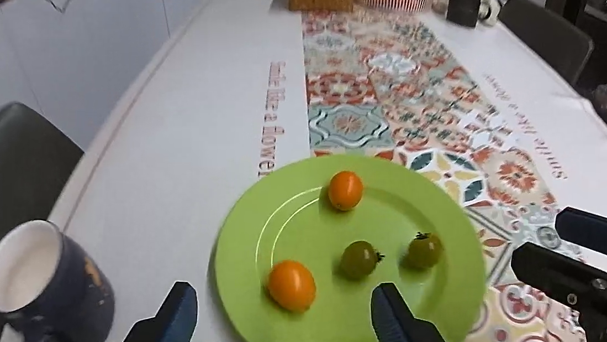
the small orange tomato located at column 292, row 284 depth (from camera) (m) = 0.227
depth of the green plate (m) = 0.296
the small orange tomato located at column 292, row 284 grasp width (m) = 0.036
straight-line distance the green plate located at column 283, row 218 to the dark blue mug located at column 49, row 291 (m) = 0.197
